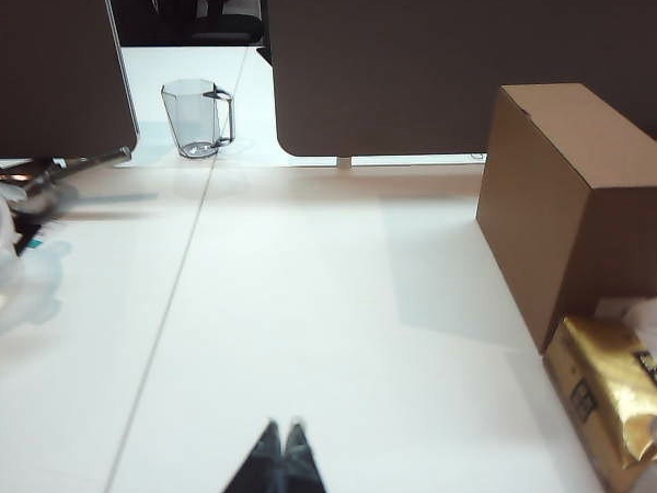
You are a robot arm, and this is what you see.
Prompt: Compute the depth of the brown cardboard box at pixel x=574, y=198 in camera coordinates.
Options: 9.0 centimeters | 23.8 centimeters | 14.7 centimeters | 38.7 centimeters
Response: 38.7 centimeters

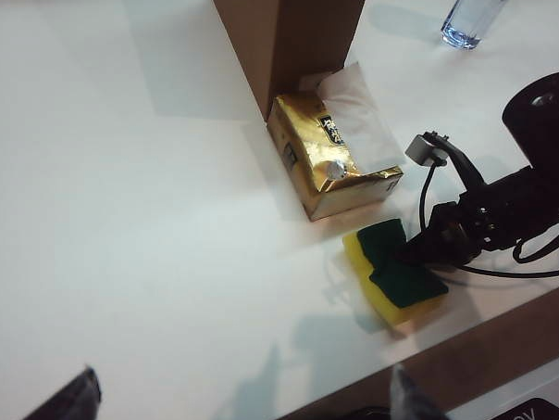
Prompt: Compute the depth of point x=446, y=110 in camera coordinates.
Options: 551.7 centimeters | 57.7 centimeters | 259.9 centimeters | 122.4 centimeters
Response: 57.7 centimeters

